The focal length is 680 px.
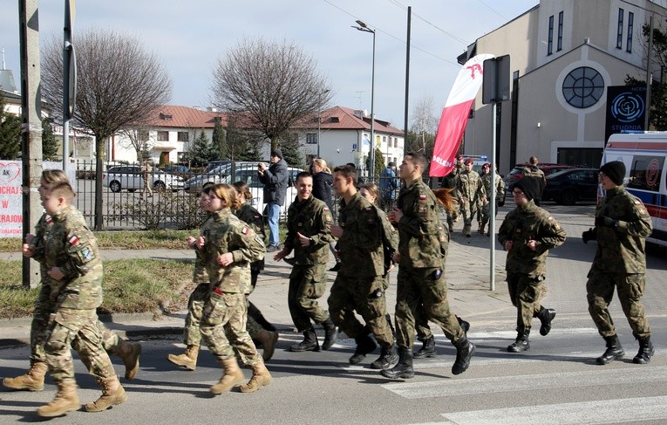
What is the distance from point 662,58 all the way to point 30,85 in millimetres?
30422

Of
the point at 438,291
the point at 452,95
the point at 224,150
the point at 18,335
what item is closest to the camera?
the point at 438,291

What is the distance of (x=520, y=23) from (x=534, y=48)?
6.84ft

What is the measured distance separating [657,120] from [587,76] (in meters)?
12.4

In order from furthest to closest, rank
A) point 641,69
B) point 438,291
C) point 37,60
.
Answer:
1. point 641,69
2. point 37,60
3. point 438,291

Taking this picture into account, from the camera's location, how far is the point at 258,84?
32.2 m

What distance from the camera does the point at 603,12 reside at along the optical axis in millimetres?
44500

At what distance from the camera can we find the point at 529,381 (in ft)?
19.4

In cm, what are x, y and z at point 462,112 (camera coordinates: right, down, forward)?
(196, -152, 1037)

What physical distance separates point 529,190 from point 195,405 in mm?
3794

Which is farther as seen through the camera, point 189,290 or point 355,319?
point 189,290

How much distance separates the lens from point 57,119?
31266mm

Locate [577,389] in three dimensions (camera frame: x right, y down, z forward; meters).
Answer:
(2.03, 1.47, 5.68)

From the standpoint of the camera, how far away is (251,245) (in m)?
5.51

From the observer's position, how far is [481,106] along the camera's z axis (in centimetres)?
5172

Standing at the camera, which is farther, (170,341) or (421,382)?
(170,341)

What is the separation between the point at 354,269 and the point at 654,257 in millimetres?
10223

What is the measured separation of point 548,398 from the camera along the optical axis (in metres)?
5.42

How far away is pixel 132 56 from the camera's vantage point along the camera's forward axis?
28.4 meters

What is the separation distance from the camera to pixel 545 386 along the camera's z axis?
577cm

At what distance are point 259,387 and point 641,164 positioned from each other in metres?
11.2

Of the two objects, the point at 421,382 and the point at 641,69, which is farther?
the point at 641,69

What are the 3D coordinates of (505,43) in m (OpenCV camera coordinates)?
(12.70, -12.51, 50.56)
